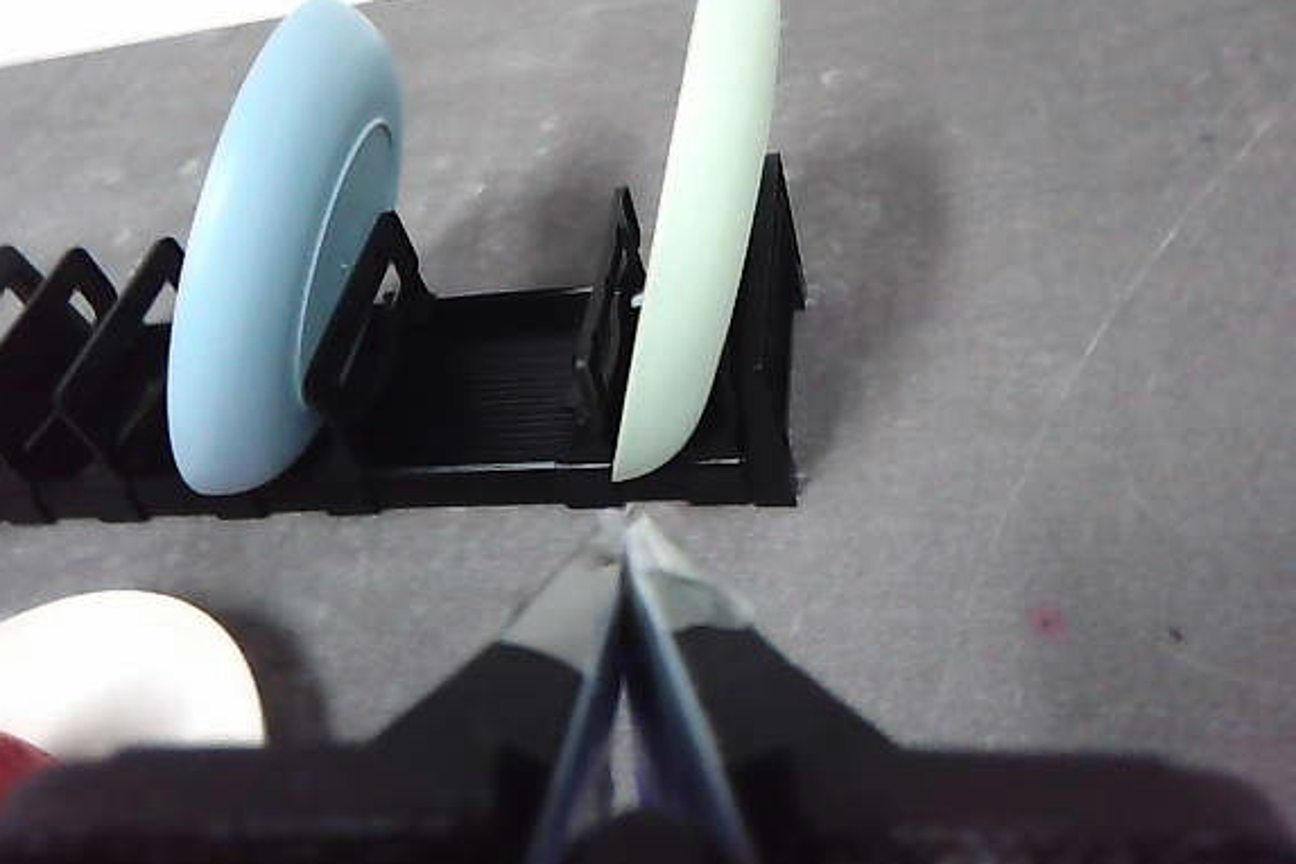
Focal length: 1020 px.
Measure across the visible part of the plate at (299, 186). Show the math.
True size ≈ 18.2 cm
Edges: (199, 489), (359, 15)
Size in pixels = √((359 - 199)² + (489 - 15)²) = 500 px
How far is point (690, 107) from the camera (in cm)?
27.1
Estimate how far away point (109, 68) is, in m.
0.85
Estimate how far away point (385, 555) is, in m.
0.42
